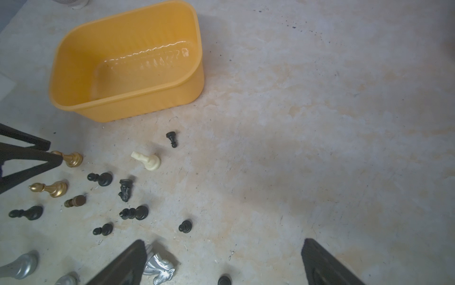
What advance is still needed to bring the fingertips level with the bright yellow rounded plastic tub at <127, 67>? around 11 inches
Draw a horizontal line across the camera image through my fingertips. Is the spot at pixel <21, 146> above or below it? above
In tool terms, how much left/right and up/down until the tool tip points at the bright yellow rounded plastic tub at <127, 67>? 8 inches to the left, 3 inches up
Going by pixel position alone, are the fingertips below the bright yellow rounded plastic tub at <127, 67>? yes
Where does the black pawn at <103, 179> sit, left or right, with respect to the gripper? left
